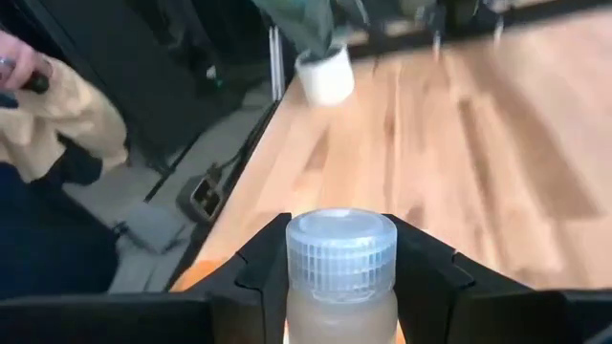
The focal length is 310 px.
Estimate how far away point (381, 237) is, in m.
0.081
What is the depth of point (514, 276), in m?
0.241
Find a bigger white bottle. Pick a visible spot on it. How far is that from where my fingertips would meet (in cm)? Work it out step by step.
Where the fingertips would meet: pixel (342, 224), depth ≈ 10.9 cm
Bigger white bottle: pixel (340, 239), depth ≈ 7.8 cm
Forward = object depth − fingertip depth = 7.8 − 10.9 = -3.1 cm
Right of the fingertips ≈ -0.3 cm
Down from the fingertips ≈ -0.2 cm
Distance = √(forward² + right² + down²) = √((-3.1)² + (-0.3)² + (-0.2)²) = 3.1 cm
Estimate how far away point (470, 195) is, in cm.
31.4
